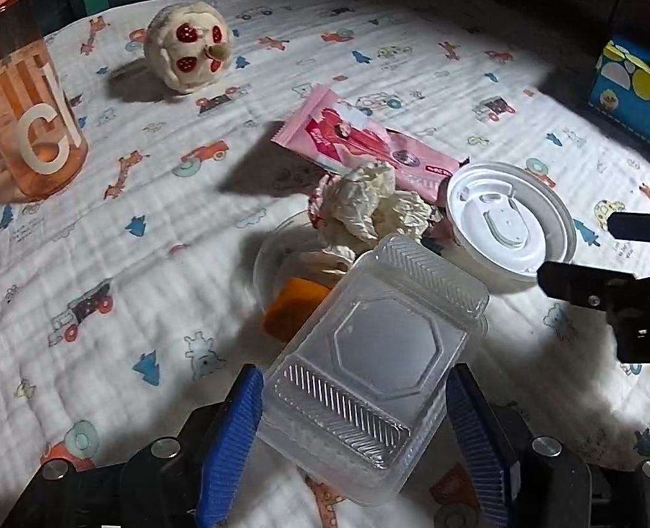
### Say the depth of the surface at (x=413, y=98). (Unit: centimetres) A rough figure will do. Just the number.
34

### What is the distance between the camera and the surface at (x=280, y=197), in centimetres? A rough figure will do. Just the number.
26

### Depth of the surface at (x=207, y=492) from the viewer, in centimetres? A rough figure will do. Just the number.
7

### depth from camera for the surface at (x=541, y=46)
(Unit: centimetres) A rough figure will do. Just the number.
45

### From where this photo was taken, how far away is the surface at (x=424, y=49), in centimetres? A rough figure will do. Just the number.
40

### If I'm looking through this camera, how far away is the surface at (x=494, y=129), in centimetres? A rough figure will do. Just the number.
32

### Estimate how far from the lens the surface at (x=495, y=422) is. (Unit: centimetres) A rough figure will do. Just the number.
8

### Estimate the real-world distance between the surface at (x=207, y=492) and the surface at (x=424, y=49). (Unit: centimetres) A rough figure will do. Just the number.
47

